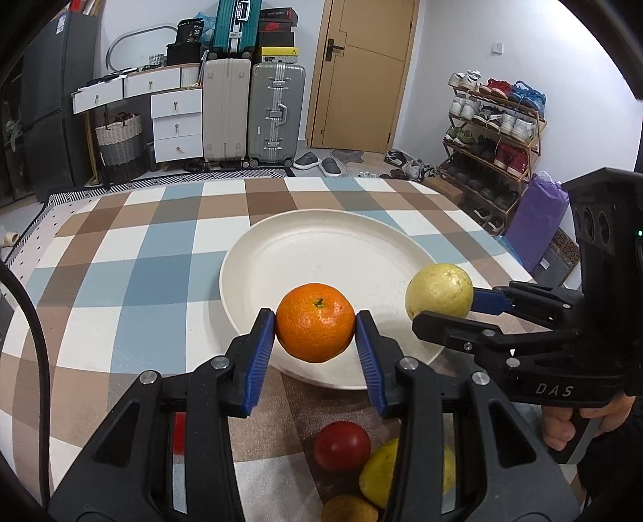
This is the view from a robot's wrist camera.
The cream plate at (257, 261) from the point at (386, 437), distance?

About 0.20 m.

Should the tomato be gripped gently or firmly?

Gently

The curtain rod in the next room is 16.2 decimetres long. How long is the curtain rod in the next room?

16.2 decimetres

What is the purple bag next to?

The purple bag is next to the shoe rack.

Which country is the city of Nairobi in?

Kenya

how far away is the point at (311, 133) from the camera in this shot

About 2.21 m.

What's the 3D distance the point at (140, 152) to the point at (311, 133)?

About 1.57 m.

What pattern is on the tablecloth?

Checkered squares

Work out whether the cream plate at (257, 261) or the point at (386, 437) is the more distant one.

The cream plate at (257, 261).

